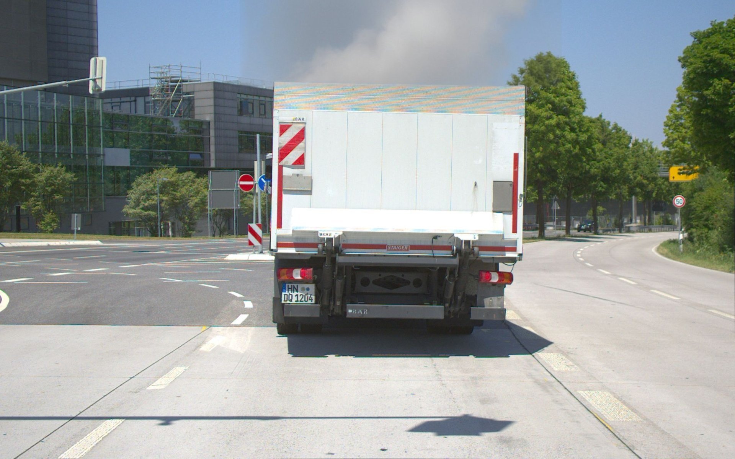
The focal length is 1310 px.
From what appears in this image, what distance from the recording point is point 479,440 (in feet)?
28.5

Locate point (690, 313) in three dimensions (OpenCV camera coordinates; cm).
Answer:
(510, 138, 2055)

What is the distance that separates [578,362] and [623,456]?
5116 millimetres

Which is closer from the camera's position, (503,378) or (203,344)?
(503,378)

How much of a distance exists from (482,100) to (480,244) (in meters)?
1.39

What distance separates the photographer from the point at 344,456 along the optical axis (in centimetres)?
825

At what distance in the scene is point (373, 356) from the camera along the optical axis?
13618 millimetres

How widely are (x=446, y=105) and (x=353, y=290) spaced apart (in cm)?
324

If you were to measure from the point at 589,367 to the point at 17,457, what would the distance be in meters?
6.54

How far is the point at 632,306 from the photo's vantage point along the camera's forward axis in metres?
21.5

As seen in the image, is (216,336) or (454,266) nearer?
(454,266)

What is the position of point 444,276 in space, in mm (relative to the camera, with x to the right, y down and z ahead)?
(809, 520, 13321)

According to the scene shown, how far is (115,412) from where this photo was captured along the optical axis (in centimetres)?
977

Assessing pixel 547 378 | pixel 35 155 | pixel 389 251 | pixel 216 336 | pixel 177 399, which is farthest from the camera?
pixel 35 155

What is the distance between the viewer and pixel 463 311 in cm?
1321

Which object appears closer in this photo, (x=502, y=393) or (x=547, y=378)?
(x=502, y=393)

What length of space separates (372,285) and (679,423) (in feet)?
14.8

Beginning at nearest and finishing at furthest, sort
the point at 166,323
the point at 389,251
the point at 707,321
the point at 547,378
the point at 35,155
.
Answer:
1. the point at 547,378
2. the point at 389,251
3. the point at 166,323
4. the point at 707,321
5. the point at 35,155

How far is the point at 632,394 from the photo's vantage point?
11044 mm

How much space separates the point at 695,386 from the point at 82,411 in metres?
5.38

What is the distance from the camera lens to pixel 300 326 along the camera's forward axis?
14985 millimetres

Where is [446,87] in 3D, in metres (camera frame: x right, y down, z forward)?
(0.80, -1.33, 12.74)

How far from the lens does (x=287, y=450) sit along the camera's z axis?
830cm
